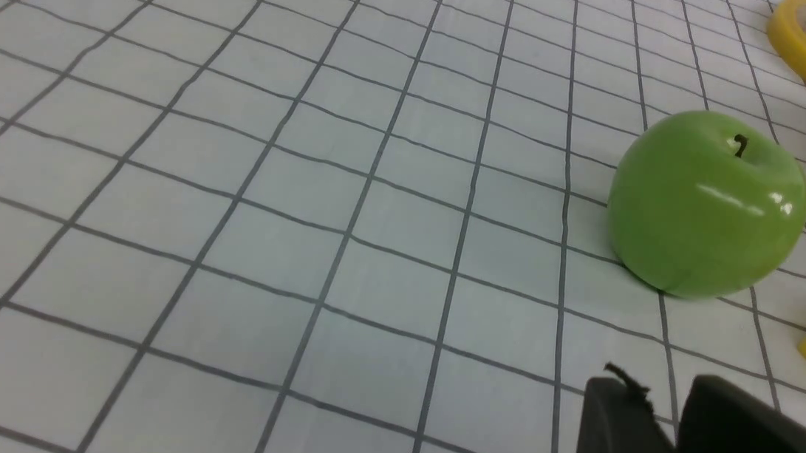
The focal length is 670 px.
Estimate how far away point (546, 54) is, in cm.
42.7
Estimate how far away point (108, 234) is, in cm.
24.4
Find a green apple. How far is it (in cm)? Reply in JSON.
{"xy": [708, 194], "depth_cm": 26.1}
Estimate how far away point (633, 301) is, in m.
0.294
